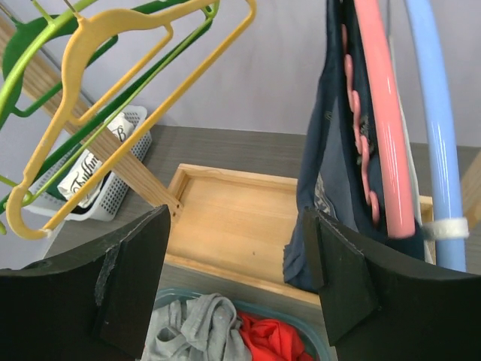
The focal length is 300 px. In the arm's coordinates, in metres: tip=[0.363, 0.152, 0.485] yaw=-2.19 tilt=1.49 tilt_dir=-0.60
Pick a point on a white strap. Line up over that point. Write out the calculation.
White strap: at (452, 229)
Where the gripper would land: (307, 329)
Gap right in the picture ~ 0.098 m
Gap up in the picture ~ -0.014 m, after correcting for the viewing angle (in raw pixels, the point is above the landing spot)
Picture right, in the arm's axes = (cos(yaw), sin(yaw)) = (cos(-2.19), sin(-2.19)) = (-0.580, -0.814)
Picture up, in the arm's axes = (-sin(yaw), cos(yaw)) = (0.814, -0.580)
Move = gap right * picture right + gap up * picture up = 0.098 * (-0.580, -0.814) + (-0.014) * (0.814, -0.580) = (-0.068, -0.072) m
Target = tip + move = (0.363, 0.152) + (-0.068, -0.072) = (0.295, 0.080) m
Distance to move = sqrt((-0.068)**2 + (-0.072)**2) = 0.099 m
Lined up already (within 0.02 m)? 0.099 >= 0.02, so no
